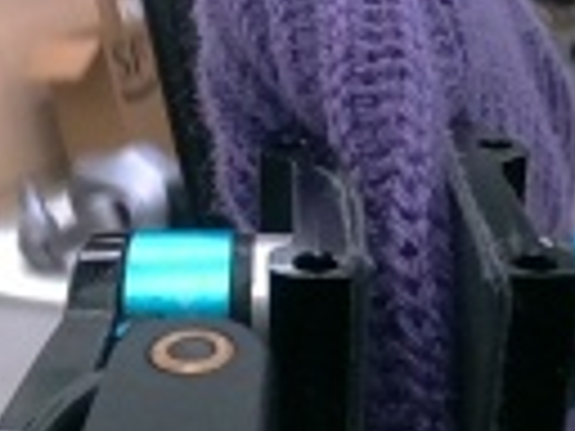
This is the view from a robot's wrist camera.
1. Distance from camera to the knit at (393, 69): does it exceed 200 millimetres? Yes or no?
No
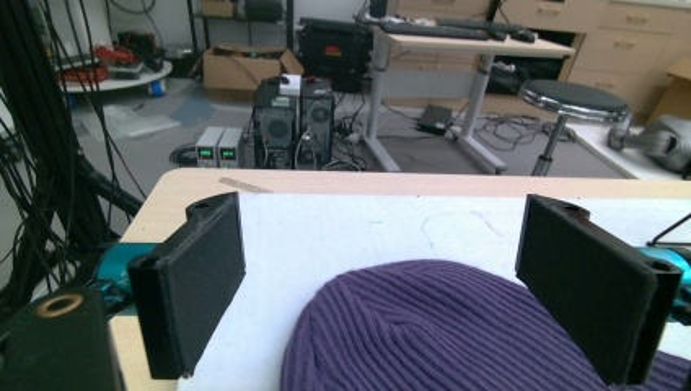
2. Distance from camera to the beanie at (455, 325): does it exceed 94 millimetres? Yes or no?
Yes
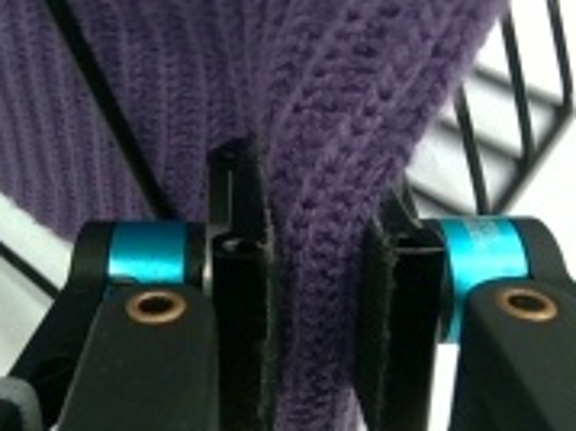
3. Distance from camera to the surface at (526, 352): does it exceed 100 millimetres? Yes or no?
No
